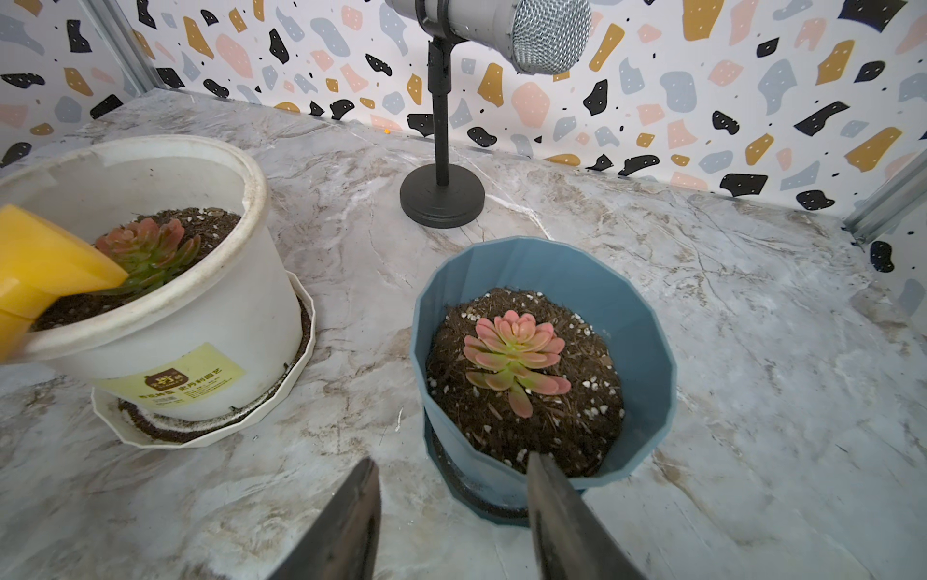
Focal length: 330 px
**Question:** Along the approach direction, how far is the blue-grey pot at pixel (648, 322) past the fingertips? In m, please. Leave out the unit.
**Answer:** 0.094

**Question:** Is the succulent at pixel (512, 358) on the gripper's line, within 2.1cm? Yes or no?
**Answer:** No

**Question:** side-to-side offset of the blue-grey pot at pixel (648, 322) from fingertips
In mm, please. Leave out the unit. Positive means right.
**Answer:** +107

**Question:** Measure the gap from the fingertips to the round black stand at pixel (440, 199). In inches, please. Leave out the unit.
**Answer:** 13.4

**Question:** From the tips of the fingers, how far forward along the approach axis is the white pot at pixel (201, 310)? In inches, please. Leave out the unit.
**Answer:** 3.7

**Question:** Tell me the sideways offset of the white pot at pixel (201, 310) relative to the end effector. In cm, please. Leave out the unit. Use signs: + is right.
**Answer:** -14.4

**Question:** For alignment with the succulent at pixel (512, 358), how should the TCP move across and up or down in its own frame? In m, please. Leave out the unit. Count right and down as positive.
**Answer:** (+0.032, +0.035)

